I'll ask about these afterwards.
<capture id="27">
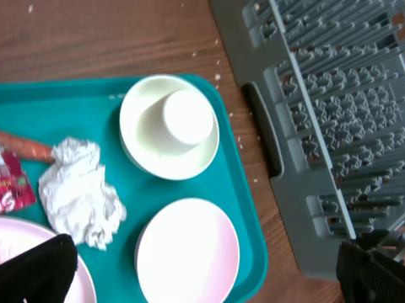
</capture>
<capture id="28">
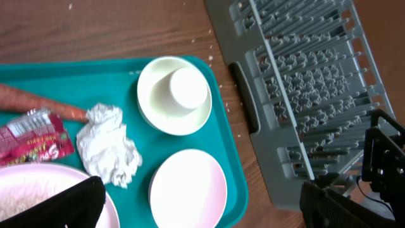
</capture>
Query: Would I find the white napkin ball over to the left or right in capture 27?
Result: left
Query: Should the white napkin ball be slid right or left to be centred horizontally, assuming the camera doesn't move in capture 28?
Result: right
